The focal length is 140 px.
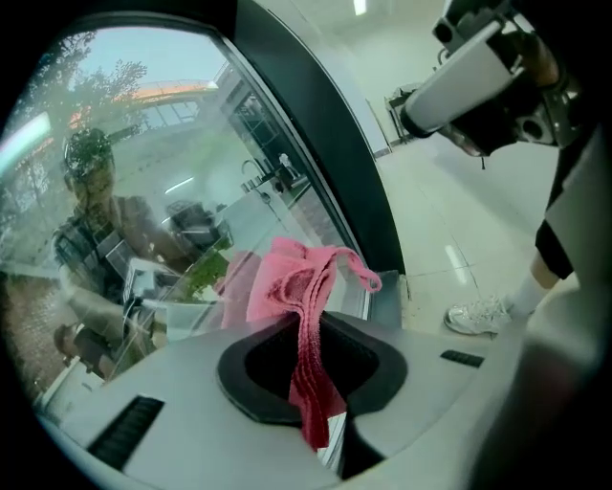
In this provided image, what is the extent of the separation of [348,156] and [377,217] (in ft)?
0.456

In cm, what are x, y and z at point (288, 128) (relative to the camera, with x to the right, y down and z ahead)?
(-3.5, -20.5, 21.8)

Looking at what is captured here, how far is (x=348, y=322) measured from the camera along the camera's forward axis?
0.274 feet

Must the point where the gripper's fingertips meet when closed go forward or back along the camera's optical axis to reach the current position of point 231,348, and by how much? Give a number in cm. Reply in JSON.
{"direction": "back", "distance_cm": 5.7}

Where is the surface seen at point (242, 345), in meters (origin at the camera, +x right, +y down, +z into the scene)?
(-0.031, 0.049, 0.057)

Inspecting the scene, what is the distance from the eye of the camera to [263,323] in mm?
81

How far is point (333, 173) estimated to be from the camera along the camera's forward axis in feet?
0.842

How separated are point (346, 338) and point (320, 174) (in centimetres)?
26.6

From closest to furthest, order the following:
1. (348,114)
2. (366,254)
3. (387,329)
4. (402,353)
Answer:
1. (402,353)
2. (387,329)
3. (348,114)
4. (366,254)

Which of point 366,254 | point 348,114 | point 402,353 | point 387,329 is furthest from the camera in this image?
point 366,254

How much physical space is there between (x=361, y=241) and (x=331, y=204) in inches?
4.79

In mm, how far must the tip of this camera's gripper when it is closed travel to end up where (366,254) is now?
288

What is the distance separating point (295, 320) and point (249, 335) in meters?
0.032

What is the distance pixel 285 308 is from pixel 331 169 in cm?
25.0

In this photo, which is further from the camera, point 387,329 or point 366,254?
point 366,254

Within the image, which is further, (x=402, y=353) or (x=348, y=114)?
(x=348, y=114)

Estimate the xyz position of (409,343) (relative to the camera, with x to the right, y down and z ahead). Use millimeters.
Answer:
(50, 50, 54)

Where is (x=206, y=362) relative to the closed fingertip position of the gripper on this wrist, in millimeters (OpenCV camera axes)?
(-50, -4, -68)

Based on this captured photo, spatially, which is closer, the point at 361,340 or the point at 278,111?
the point at 361,340

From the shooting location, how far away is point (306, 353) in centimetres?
8.9

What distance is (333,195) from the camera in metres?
0.282

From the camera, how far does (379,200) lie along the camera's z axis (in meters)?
0.264

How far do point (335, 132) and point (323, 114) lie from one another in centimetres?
3.7

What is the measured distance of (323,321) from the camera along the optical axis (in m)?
0.089

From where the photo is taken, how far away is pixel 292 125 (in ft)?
0.701

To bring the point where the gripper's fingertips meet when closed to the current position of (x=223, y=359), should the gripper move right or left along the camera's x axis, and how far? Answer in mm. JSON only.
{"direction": "left", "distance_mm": 43}

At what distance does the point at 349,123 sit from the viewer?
0.194m
